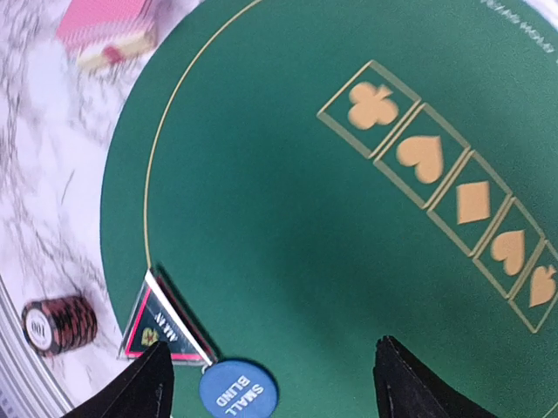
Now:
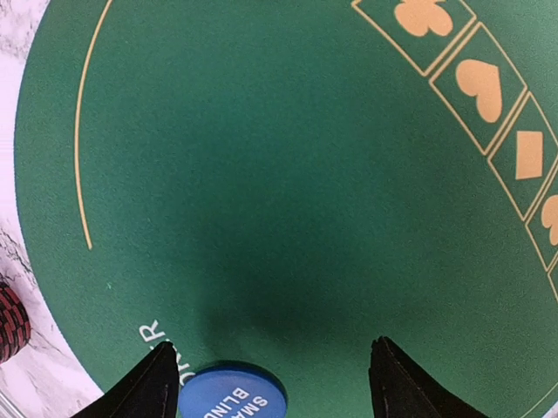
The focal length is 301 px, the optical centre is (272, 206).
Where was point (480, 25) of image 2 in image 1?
[424, 105]
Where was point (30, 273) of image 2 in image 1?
[104, 289]
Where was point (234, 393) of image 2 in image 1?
[239, 380]
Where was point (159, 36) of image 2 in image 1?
[197, 141]
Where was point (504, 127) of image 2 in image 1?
[445, 182]
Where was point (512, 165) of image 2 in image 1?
[454, 212]
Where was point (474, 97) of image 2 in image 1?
[416, 165]
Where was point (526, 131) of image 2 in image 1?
[469, 183]
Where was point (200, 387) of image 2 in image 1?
[216, 373]
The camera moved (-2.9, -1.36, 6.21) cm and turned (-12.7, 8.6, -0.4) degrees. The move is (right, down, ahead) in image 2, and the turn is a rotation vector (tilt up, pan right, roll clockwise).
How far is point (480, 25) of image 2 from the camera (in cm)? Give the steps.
Same point in image 1: (424, 105)
Lens distortion: too large to triangulate
Depth by eye ≈ 10.5 cm
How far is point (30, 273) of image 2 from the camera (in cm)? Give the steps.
Same point in image 1: (104, 289)
Lens distortion: too large to triangulate
Depth by eye ≈ 10.6 cm
